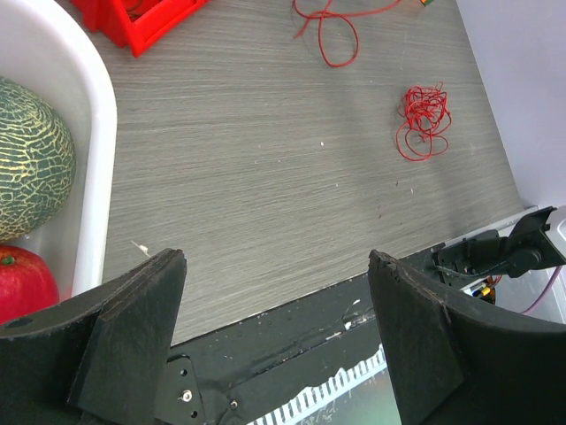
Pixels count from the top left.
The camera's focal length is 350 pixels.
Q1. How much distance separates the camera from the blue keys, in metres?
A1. No blue keys in view.

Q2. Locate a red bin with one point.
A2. (145, 18)

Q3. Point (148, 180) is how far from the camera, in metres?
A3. 0.358 m.

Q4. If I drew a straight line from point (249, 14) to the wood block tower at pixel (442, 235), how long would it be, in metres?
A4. Not in this picture.

